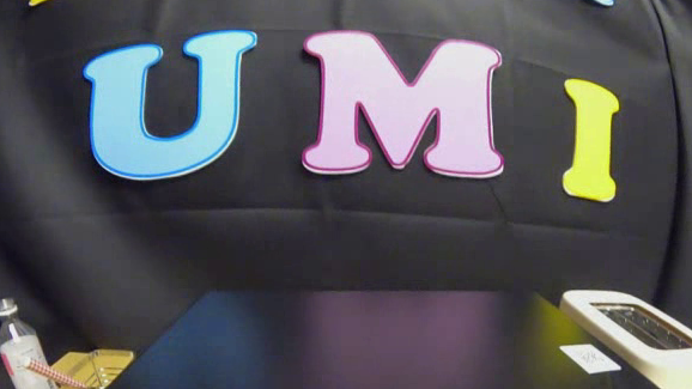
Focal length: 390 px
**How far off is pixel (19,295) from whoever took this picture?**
54.2cm

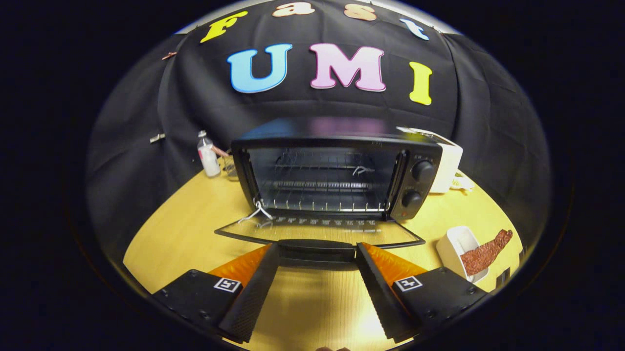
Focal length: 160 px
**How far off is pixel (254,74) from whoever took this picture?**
55.7cm

